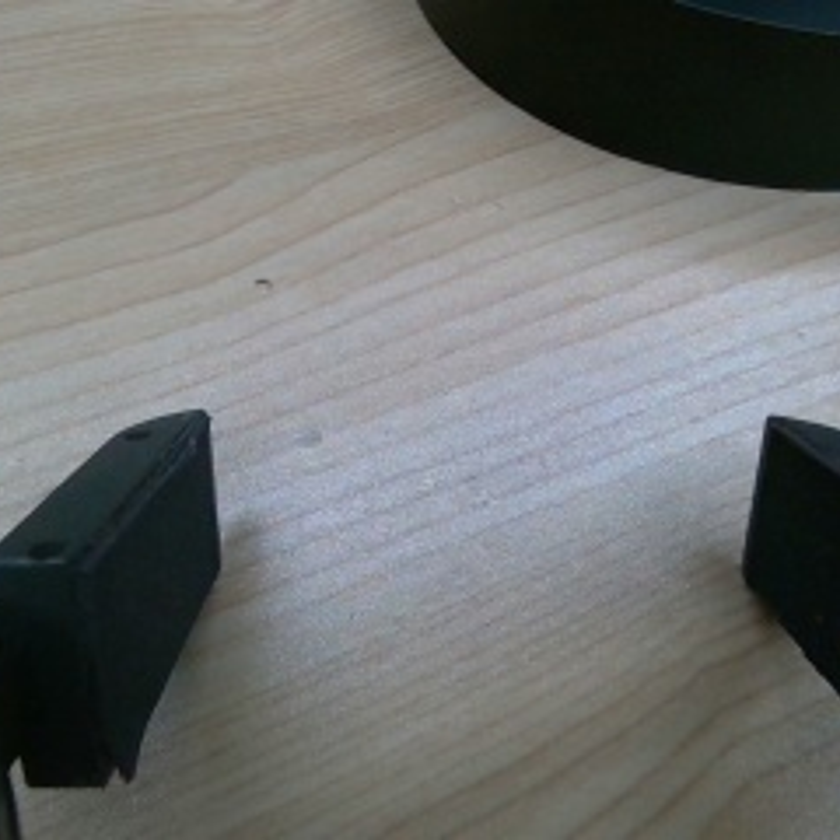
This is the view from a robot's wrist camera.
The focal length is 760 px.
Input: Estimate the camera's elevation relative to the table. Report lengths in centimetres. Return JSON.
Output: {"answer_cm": 11}
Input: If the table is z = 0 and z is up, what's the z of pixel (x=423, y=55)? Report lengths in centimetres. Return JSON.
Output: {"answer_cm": 0}
